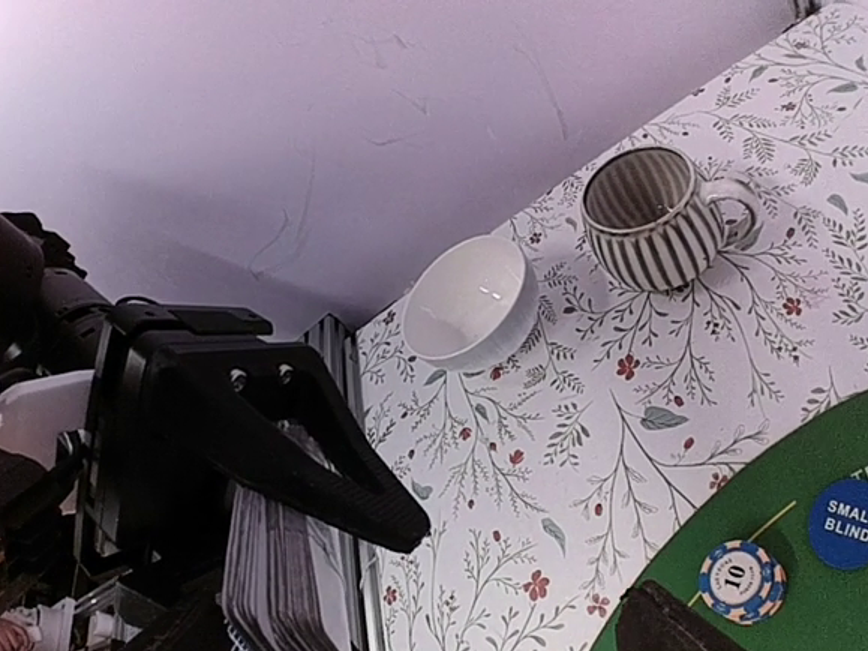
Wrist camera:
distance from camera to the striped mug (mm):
302
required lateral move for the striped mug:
right
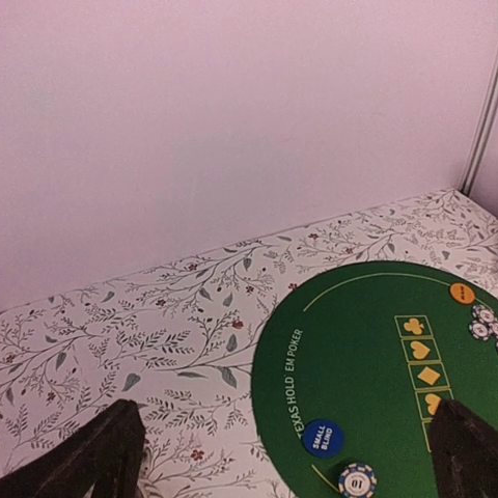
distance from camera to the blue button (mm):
369
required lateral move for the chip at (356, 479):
right
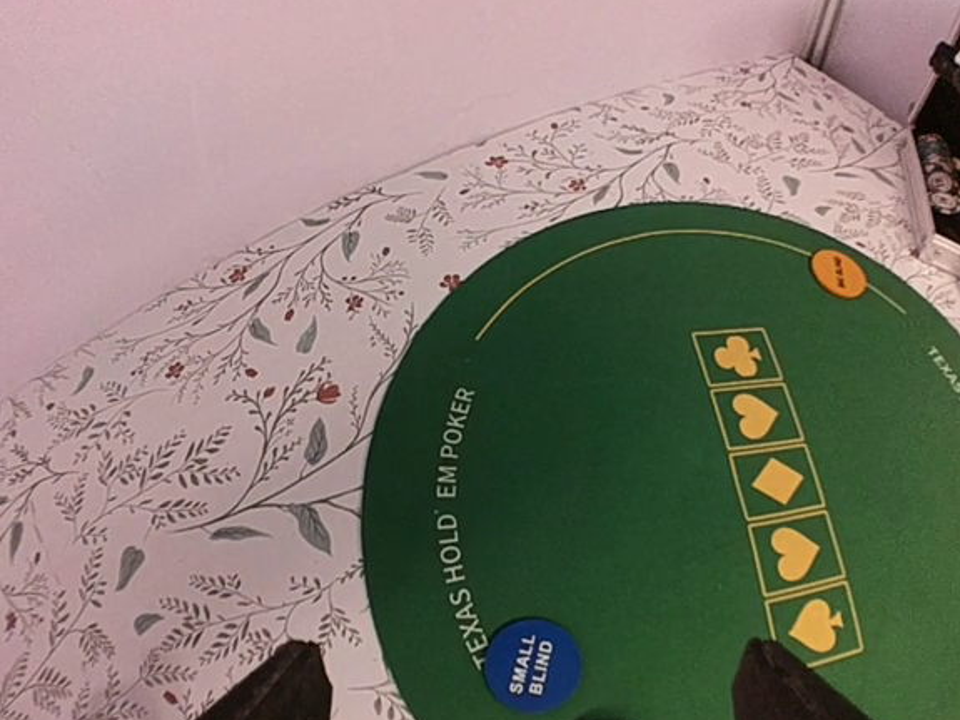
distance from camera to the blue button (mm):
264
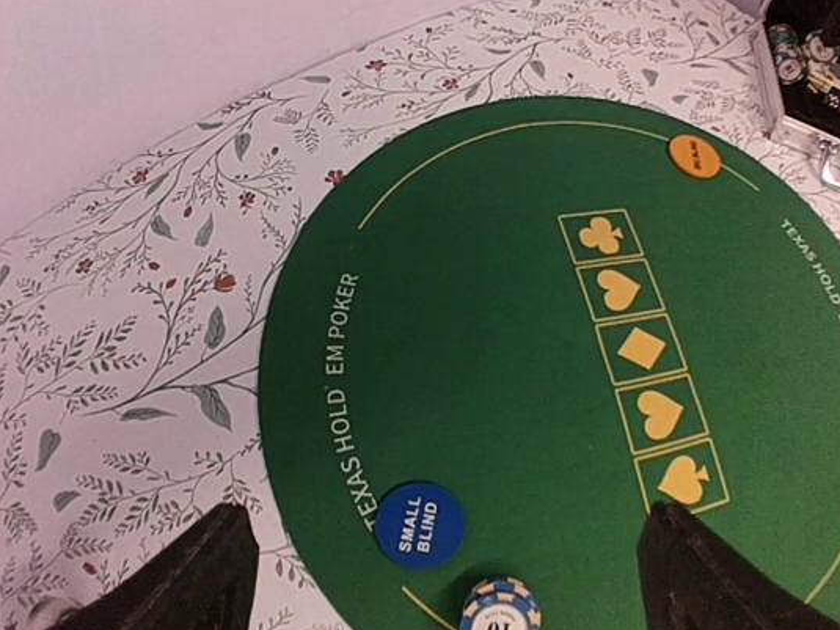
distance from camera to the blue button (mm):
268
